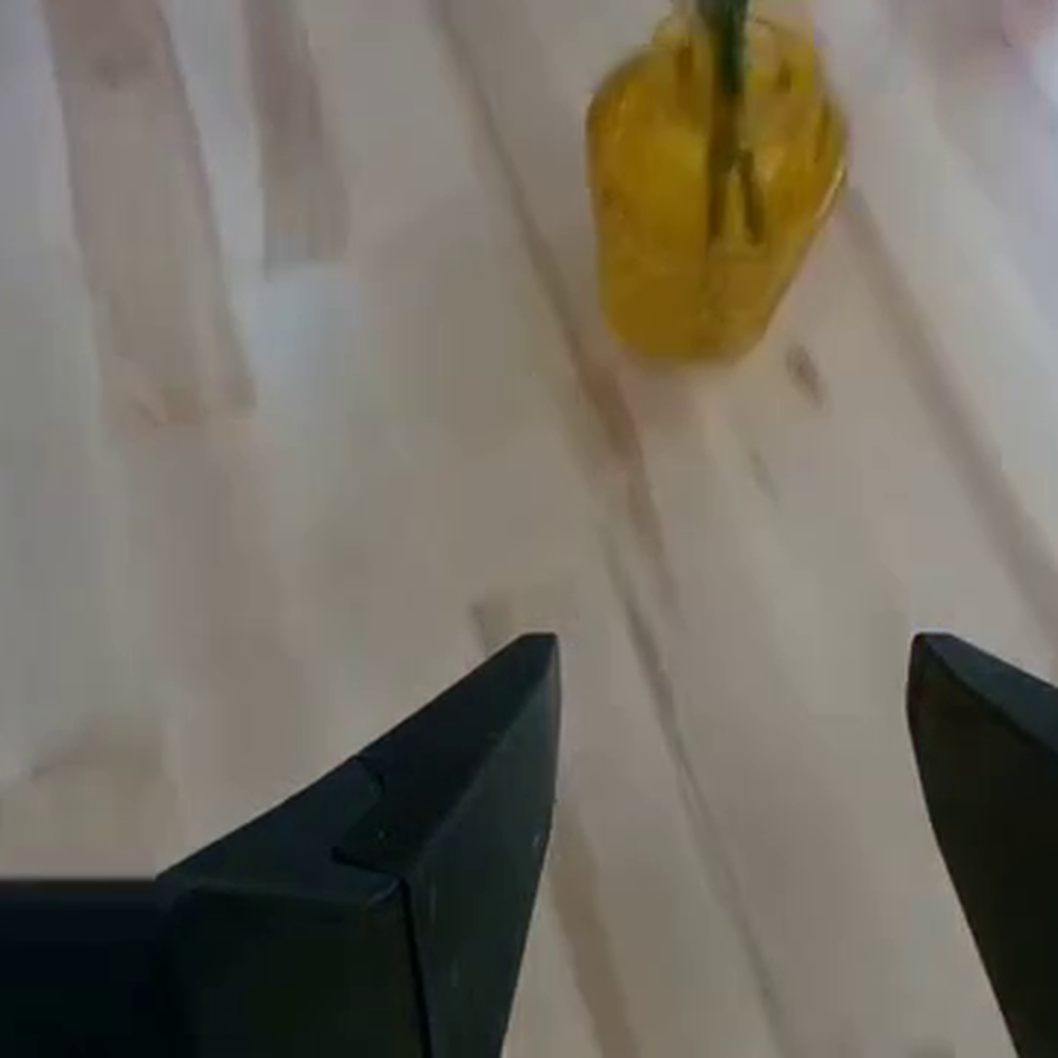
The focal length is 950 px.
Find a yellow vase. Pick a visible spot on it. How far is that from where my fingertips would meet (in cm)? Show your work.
Where the fingertips would meet: pixel (761, 679), depth: about 10.9 cm
Yellow vase: pixel (703, 233), depth: about 25.2 cm
Ahead = object depth - fingertip depth = 25.2 - 10.9 = 14.3 cm
Right of the fingertips: about -0.1 cm
Down from the fingertips: about -9.4 cm
Distance = sqrt(ahead^2 + right^2 + down^2) = sqrt(14.3^2 + (-0.1)^2 + (-9.4)^2) = 17.1 cm
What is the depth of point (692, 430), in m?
0.305
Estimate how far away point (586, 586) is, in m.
0.282
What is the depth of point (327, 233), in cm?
31.7
